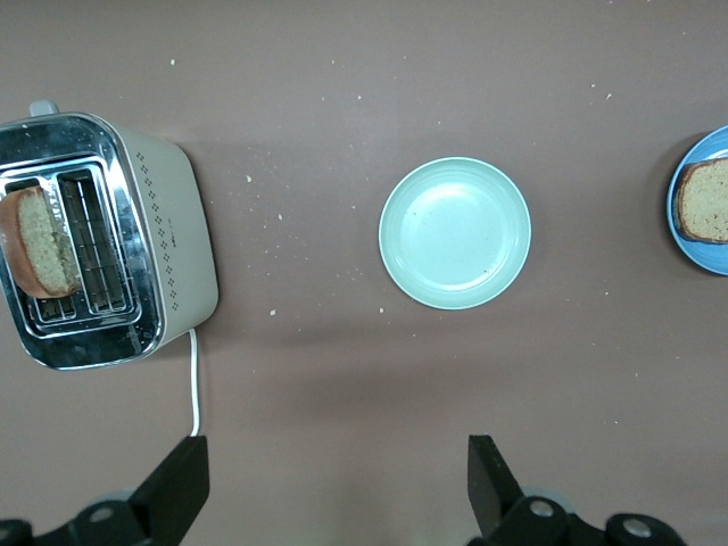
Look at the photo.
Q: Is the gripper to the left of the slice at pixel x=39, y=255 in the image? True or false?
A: False.
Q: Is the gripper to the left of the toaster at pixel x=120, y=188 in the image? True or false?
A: False.
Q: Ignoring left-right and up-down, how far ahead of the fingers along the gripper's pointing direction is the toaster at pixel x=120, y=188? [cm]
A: 26.1 cm.
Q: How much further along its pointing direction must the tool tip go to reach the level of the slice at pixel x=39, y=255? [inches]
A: 9.2 in.
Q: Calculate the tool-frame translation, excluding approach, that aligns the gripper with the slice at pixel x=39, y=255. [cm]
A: Left: 28.5 cm, up: 6.2 cm.
